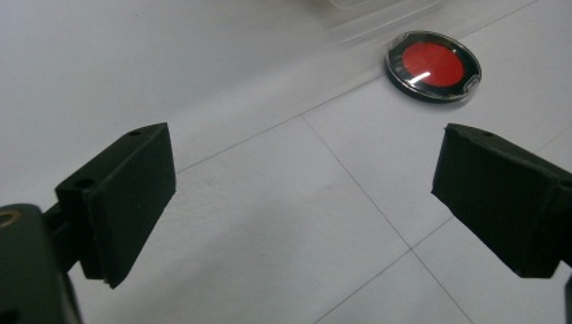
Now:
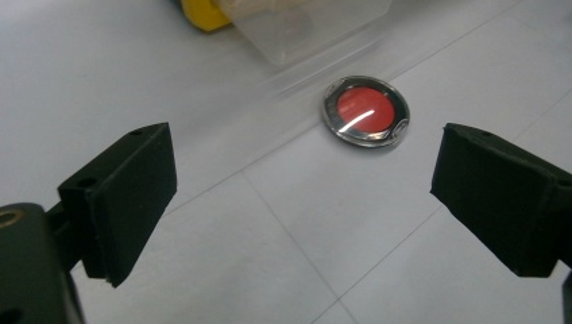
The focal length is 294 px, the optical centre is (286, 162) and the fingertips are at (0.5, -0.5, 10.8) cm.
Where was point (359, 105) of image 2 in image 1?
[425, 60]
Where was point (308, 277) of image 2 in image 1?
[376, 224]
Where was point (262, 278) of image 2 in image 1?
[327, 222]
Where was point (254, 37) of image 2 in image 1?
out of view
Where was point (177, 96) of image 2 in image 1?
[232, 41]
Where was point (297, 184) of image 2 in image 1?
[362, 131]
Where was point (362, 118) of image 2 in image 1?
[429, 72]
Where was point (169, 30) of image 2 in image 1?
out of view
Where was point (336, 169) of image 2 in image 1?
[402, 120]
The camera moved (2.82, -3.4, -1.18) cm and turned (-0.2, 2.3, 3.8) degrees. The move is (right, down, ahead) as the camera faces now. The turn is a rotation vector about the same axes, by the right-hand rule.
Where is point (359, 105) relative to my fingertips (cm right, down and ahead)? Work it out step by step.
Same point in image 1: (425, 60)
Lens distortion: small
Without the rotation = (425, 60) rotated by (0.2, -2.3, -3.8) degrees = (404, 52)
Shift in y = 52 - 105 = -53 px
Pixels from centre = 52 - 162 = -110 px
Depth = (focal length * move down - pixels from centre * move ahead) / shift = (294 * (-3.4) - (-110) * (-1.18)) / (-53) = (-999.6 - 129.8) / (-53) = -1129.4 / (-53) = 21.3 cm
Right of the camera = (x - centre x) * depth / focal length = (359 - 286) * 21.3 / 294 = 5.3 cm
Down from the camera = (y - centre y) * depth / focal length = (105 - 162) * 21.3 / 294 = -4.1 cm
From the fingertips = (right, down, depth) - fingertips = (5.3, -4.1, 21.3) - (0.5, -0.5, 10.8) = (4.8, -3.6, 10.5) cm
Between the fingers? no
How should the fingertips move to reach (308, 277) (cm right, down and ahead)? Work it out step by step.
Same point in image 1: (376, 224)
Lens distortion: small
Without the rotation = (376, 224) rotated by (0.2, -2.3, -3.8) degrees = (367, 217)
Shift in y = 217 - 277 = -60 px
Pixels from centre = 217 - 162 = 55 px
Depth = (focal length * move down - pixels from centre * move ahead) / shift = (294 * (-3.4) - 55 * (-1.18)) / (-60) = (-999.6 - (-64.9)) / (-60) = -934.7 / (-60) = 15.6 cm
Right of the camera = (x - centre x) * depth / focal length = (308 - 286) * 15.6 / 294 = 1.2 cm
Down from the camera = (y - centre y) * depth / focal length = (277 - 162) * 15.6 / 294 = 6.1 cm
From the fingertips = (right, down, depth) - fingertips = (1.2, 6.1, 15.6) - (0.5, -0.5, 10.8) = (0.7, 6.6, 4.8) cm
Between the fingers? no
